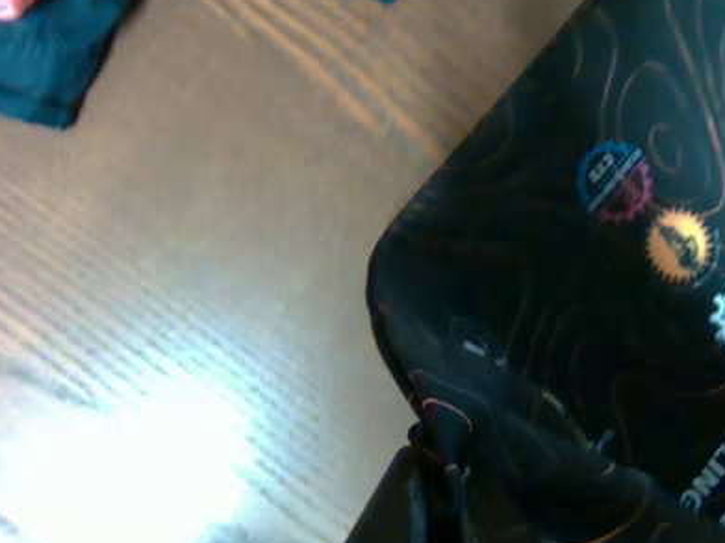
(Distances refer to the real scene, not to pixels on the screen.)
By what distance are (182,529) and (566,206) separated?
246mm

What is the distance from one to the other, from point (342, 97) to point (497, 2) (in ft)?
0.312

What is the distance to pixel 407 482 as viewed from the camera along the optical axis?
78mm

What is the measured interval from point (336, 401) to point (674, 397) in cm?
17.9

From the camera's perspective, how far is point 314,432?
0.302m

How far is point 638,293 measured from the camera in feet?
0.997

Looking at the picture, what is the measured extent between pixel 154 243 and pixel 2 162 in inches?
2.96

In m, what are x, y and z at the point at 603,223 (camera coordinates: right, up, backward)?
(0.127, 0.025, -0.303)

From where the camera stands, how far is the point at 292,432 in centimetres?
30.1

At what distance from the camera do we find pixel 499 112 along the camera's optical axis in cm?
30.1

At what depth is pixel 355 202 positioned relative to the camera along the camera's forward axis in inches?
11.84

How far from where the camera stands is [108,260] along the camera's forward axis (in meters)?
0.297

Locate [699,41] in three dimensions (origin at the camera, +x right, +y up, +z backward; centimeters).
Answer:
(18.4, 12.6, -30.4)

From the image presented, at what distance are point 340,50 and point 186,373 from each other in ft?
0.567

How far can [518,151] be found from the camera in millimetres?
300

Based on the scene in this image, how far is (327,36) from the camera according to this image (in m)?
0.299

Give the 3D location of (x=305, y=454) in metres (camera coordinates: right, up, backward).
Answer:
(-0.027, -0.090, -0.302)

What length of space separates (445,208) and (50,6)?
0.188 metres
